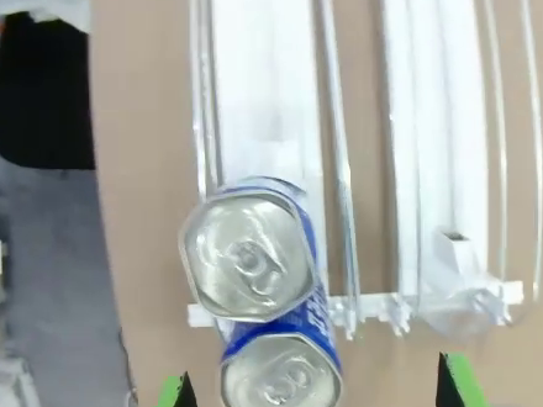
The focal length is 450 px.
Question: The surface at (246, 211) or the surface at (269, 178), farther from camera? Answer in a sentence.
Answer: The farther one is the surface at (269, 178).

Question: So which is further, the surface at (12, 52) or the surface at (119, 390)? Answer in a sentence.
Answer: The surface at (119, 390) is further away.

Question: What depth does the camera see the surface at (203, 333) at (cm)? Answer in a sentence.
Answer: The camera is 31.8 cm from the surface at (203, 333).

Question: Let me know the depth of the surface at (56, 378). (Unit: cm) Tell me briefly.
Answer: Approximately 130.2 cm.

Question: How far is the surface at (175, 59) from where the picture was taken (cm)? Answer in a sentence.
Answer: I'd estimate 29.7 cm.

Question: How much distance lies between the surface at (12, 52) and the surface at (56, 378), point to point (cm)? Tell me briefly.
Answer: Somewhere around 104.1 cm.

